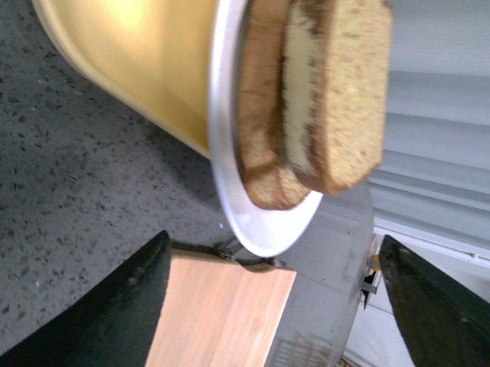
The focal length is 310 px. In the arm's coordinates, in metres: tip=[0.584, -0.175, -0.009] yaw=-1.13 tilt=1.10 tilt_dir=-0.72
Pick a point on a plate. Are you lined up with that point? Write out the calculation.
Plate: at (268, 232)
Where the gripper would land if it went straight down: (112, 218)
Offset right in the image ≈ 0.088 m
Offset up in the image ≈ -0.023 m
Image right, in the arm's axes = (cos(yaw), sin(yaw)) = (cos(-1.13), sin(-1.13)) = (0.427, -0.904)
Image up, in the arm's axes = (-sin(yaw), cos(yaw)) = (0.904, 0.427)
Move = offset right * image right + offset up * image up = 0.088 * (0.427, -0.904) + (-0.023) * (0.904, 0.427) = (0.017, -0.089) m
New position = tip + move = (0.584, -0.175) + (0.017, -0.089) = (0.601, -0.264) m
Distance to move = sqrt(0.017^2 + (-0.089)^2) = 0.091 m
Lined up (within 0.02 m)? 0.091 >= 0.02, so no
